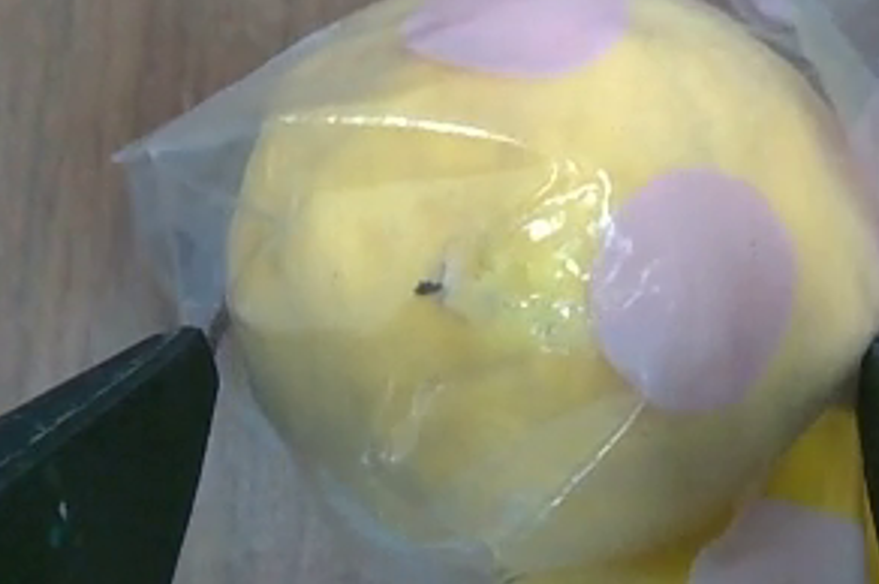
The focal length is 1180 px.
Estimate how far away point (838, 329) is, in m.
0.132
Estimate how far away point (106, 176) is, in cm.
18.5
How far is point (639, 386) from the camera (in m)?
0.121
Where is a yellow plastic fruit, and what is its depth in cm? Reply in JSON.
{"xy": [564, 260], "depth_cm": 12.0}
